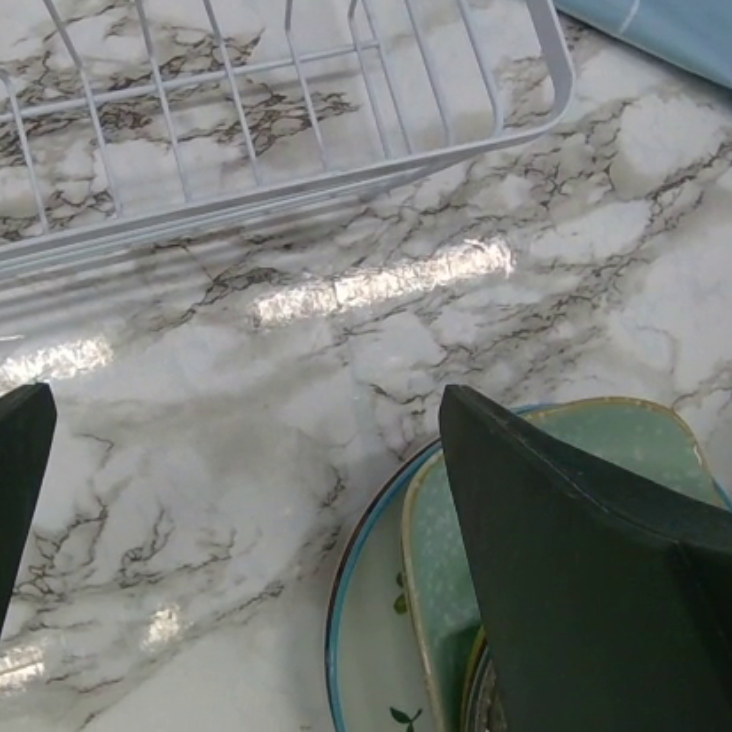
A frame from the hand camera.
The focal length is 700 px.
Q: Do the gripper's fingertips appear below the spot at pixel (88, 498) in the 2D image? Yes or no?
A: No.
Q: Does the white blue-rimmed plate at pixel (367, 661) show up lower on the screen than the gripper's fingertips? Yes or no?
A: Yes.
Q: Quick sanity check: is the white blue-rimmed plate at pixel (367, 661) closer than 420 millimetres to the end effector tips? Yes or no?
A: Yes.
